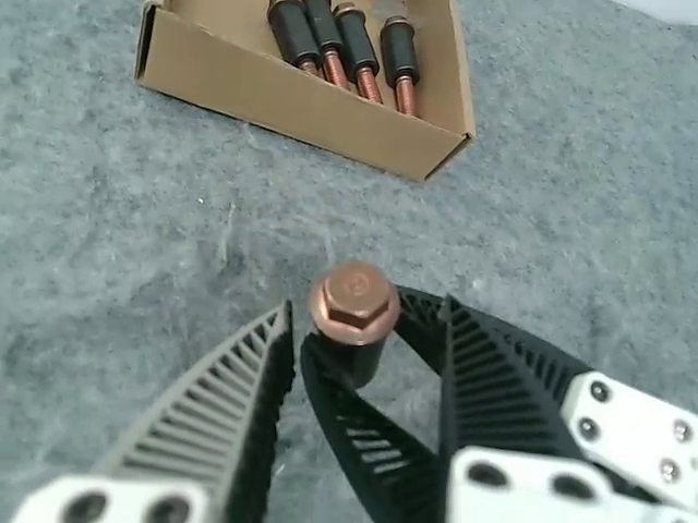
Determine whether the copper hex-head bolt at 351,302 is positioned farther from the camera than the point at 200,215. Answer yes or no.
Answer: no
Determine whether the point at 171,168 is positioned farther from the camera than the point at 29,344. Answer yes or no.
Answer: yes
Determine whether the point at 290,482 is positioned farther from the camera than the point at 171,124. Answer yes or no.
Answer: no
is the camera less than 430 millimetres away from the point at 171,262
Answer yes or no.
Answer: yes
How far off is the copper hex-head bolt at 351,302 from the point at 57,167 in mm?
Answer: around 165 millimetres
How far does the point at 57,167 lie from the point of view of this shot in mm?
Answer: around 212 millimetres
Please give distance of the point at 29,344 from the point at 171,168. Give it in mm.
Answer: around 98 millimetres
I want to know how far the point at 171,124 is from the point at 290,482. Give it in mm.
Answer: around 179 millimetres
